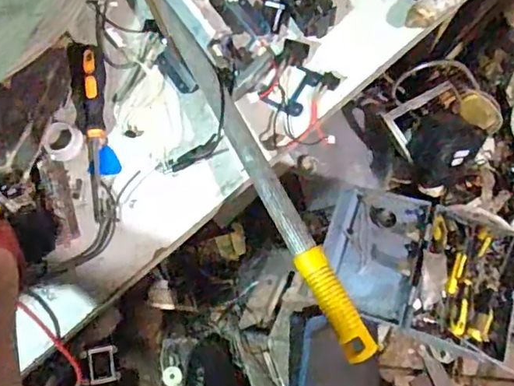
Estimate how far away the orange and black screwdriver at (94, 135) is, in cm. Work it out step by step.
Opposite edges: (78, 43), (100, 221)
True size parallel to the image plane ≈ 20.3 cm
Size in pixels = √((100 − 78)² + (221 − 43)²) = 179 px
Focal length ≈ 550 px
Depth = focal length × true size ÷ size in pixels = 550 × 20.3 ÷ 179 = 62.4 cm
